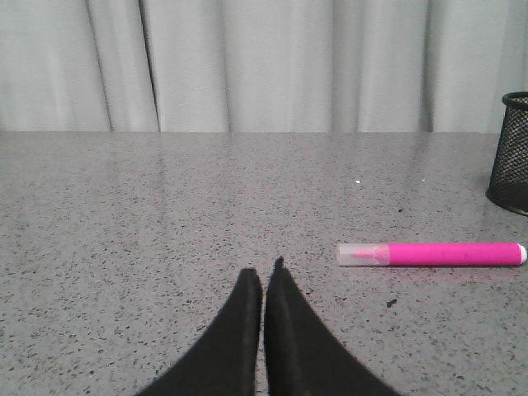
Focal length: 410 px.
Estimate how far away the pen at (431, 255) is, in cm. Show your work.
Real size: about 1.6 cm
Edge pixels: (431, 242), (431, 265)
Apparent size = 265 - 242 = 23 px
Depth = focal length * real size / apparent size = 410 * 1.6 / 23 = 28.5 cm
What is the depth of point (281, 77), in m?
0.591
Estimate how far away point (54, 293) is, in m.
0.262
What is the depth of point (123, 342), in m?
0.222
